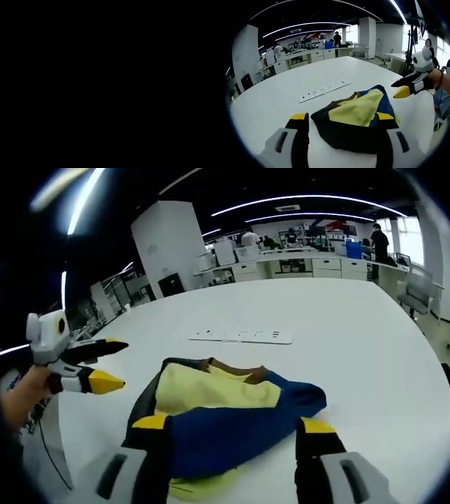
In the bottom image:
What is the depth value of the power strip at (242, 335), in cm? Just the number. 39.2
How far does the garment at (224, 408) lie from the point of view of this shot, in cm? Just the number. 14.5
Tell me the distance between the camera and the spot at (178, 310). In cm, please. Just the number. 76.3
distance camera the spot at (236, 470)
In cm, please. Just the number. 13.1
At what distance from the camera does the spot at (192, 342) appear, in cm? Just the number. 43.7
